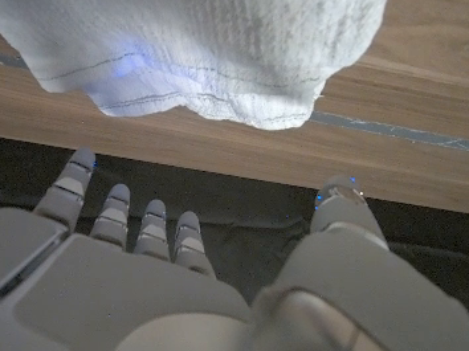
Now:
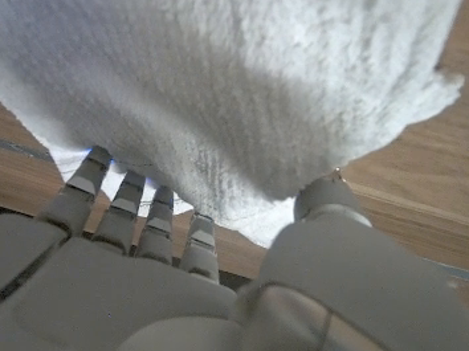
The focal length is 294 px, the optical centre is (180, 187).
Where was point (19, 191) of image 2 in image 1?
out of view
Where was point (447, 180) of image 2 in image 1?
[425, 31]
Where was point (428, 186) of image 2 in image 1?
[407, 40]
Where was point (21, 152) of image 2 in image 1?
out of view
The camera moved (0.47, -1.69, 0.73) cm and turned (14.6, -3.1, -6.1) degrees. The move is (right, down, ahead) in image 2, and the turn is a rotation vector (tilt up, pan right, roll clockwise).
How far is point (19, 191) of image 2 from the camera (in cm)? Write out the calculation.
In image 1: out of view, so can't triangulate
Depth ≈ 35.3 cm
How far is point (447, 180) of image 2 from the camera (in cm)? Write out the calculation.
In image 1: (425, 31)
Lens distortion: small, but non-square pixels can throw off triangulation
Depth ≈ 14.5 cm
